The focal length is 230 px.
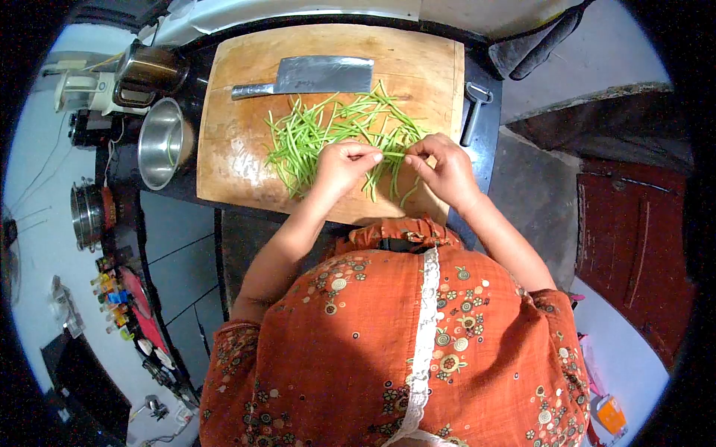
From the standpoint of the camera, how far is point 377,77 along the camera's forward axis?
40.1cm

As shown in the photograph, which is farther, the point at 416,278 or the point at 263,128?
the point at 263,128

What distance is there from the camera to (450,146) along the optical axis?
0.883 ft

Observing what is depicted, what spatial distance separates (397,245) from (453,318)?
0.148 metres

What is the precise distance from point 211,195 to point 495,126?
73.9cm

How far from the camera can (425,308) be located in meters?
0.190

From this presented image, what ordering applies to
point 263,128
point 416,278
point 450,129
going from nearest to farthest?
point 416,278 → point 450,129 → point 263,128

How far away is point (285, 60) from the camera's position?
40.5 cm

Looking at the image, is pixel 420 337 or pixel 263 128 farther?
pixel 263 128

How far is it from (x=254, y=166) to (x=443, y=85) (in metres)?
0.465

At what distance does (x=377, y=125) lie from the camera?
1.403 ft

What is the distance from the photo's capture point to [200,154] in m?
0.508

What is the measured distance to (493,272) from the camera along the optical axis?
20.5 centimetres

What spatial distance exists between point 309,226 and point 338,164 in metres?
0.093

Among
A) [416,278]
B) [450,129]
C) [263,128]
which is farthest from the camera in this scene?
[263,128]

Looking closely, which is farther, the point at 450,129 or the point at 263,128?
the point at 263,128

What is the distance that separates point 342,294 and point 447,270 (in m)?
0.107

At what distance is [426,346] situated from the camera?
0.164m

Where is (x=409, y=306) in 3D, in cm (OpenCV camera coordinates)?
(5.2, 7.1, 19.4)

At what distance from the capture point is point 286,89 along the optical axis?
1.401 ft

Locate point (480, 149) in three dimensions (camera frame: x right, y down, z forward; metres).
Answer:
(0.287, -0.176, 0.432)

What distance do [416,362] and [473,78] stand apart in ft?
1.855

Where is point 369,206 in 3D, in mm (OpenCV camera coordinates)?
(37, -47, 481)
